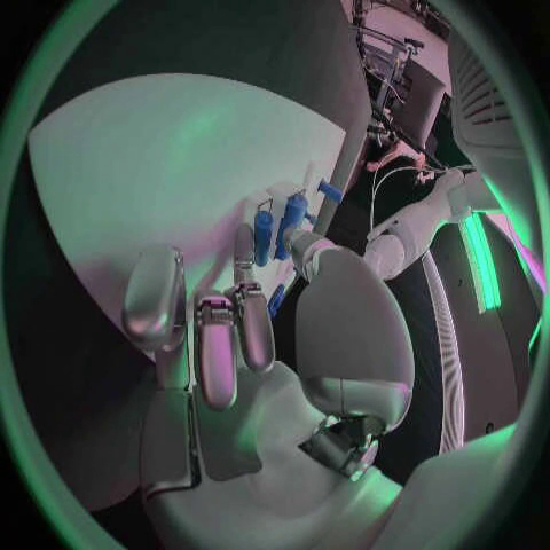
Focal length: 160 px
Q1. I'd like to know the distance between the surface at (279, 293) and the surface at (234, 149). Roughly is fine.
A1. approximately 292 mm

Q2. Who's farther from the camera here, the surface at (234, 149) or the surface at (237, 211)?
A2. the surface at (237, 211)

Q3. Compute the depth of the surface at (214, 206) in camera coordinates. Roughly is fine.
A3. approximately 94 mm

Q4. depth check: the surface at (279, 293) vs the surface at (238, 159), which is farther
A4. the surface at (279, 293)

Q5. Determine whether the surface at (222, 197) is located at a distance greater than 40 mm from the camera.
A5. yes

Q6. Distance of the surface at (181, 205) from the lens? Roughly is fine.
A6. approximately 73 mm

